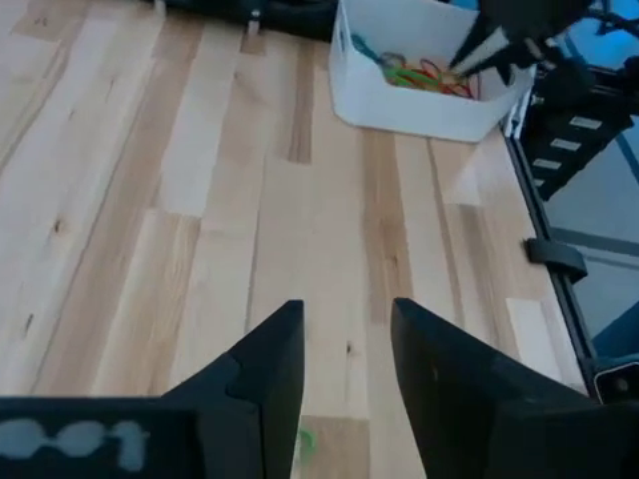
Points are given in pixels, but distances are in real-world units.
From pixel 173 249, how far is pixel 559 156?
61.9 centimetres

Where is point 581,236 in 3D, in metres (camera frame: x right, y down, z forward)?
(1.055, -0.013, 1.745)

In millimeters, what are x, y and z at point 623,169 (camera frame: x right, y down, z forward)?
(1475, -339, 2099)

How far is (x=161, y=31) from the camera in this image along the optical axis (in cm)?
47.7

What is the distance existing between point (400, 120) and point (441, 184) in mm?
80

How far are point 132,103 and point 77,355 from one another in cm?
24.5

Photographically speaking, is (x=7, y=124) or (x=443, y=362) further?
(x=7, y=124)

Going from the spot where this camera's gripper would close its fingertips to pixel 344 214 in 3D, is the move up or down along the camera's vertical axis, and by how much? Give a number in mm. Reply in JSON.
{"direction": "up", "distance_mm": 42}

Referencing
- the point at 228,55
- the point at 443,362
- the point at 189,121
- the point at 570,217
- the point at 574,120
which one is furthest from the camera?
the point at 570,217

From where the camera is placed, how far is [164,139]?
15.29 inches

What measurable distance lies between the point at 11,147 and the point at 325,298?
284 millimetres

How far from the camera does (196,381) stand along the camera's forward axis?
0.065 m

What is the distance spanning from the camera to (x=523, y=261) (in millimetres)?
410

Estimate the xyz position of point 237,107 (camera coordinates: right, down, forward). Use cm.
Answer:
(-8.3, -13.4, 43.6)

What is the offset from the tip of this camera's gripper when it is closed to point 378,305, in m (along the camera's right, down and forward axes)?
(0.039, 0.032, 0.235)

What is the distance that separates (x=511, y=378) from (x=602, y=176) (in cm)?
237.0

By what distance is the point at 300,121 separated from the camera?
0.445m

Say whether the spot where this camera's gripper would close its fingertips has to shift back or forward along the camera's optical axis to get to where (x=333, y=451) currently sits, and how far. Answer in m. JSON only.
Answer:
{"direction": "forward", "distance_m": 0.165}

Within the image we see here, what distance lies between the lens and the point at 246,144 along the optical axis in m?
0.410

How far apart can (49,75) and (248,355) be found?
442 mm

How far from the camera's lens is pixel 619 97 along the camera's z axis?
1.978 ft

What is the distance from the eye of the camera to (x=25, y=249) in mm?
300

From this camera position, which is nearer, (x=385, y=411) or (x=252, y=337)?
(x=252, y=337)

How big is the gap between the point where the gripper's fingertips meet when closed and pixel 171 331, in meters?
0.218

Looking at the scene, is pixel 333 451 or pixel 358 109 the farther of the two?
pixel 358 109

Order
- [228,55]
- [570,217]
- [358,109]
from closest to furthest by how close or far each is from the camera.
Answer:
[358,109] → [228,55] → [570,217]

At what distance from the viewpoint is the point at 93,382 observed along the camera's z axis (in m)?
0.263
